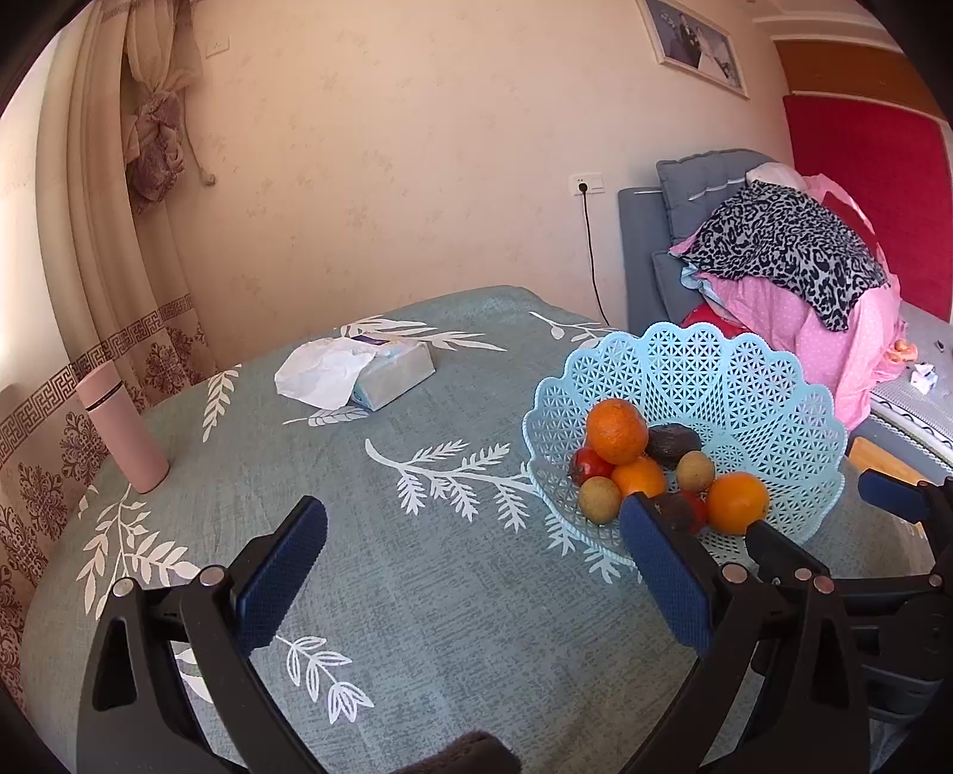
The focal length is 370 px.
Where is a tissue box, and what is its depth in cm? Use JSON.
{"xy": [402, 364], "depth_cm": 38.2}
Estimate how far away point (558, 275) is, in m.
1.418
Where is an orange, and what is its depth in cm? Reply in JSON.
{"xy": [617, 431], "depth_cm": 19.7}
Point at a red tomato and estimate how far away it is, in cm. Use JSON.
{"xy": [587, 463], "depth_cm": 21.2}
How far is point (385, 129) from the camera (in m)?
0.960
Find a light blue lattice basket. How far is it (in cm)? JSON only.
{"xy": [752, 409], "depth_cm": 22.3}
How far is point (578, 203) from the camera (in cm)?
131.7
